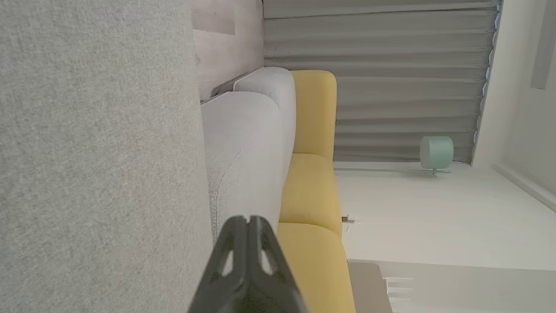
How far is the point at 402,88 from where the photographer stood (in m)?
3.474

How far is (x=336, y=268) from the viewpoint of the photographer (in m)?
1.410

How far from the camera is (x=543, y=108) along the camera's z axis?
2975 millimetres

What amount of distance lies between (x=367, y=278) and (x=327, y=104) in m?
1.364

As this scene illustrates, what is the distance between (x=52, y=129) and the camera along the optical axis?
0.147 m

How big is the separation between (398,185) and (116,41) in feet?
10.144

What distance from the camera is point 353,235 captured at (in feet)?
7.299

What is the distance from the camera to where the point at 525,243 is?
219.0cm

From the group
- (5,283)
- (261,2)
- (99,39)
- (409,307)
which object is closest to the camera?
(5,283)

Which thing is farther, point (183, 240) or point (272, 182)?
point (272, 182)

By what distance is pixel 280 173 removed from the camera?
148.1cm

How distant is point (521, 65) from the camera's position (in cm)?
322.2

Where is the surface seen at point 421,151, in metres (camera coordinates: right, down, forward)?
(1.227, -0.036, 3.318)

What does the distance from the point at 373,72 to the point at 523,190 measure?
5.052 ft

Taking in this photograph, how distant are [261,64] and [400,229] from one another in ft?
5.936

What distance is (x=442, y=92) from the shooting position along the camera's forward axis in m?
3.457

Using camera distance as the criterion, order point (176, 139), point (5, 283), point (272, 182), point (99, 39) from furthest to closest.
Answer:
point (272, 182)
point (176, 139)
point (99, 39)
point (5, 283)

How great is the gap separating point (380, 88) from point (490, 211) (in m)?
1.422

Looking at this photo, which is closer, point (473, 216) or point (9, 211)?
point (9, 211)

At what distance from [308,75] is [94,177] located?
264.5cm

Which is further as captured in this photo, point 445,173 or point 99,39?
point 445,173

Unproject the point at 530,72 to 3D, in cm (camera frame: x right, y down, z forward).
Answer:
(202.1, -66.9, 318.9)

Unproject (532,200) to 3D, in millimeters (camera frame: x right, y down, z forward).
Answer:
(1840, 328, 2789)
